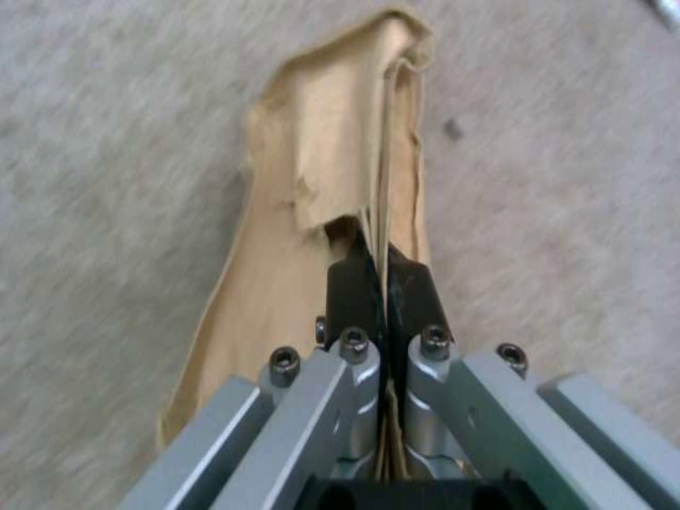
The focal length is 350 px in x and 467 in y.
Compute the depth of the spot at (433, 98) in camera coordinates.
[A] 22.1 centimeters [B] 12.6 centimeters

A

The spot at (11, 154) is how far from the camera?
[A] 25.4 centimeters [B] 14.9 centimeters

B

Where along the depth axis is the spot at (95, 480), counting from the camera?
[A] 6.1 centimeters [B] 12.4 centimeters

B

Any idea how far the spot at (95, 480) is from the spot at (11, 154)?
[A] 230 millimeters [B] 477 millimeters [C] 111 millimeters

C

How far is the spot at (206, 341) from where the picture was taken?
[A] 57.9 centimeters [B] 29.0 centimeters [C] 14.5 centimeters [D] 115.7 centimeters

C

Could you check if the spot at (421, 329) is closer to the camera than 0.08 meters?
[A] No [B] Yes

A

